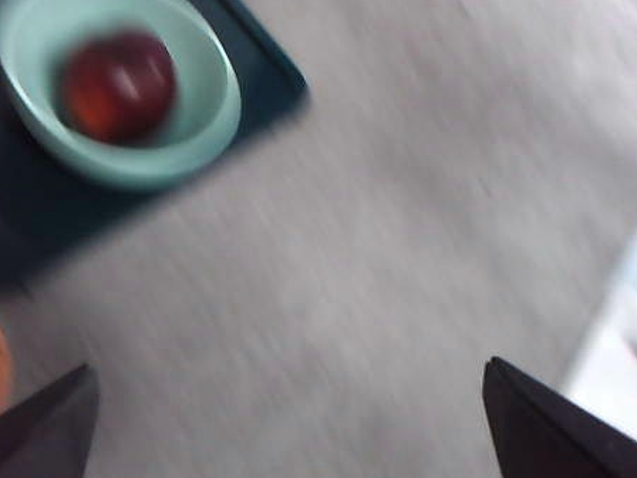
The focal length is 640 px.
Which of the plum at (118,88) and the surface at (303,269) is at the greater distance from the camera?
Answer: Farther: the surface at (303,269)
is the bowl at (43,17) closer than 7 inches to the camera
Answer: no
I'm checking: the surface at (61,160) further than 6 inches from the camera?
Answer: yes
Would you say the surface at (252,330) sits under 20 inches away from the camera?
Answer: yes
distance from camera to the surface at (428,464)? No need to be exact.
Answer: The surface at (428,464) sits about 15 inches away.
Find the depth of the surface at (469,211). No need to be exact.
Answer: Close to 20 inches.
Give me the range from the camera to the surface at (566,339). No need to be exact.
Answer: Close to 19 inches.
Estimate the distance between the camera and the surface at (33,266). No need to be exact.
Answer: It's 13 inches away.
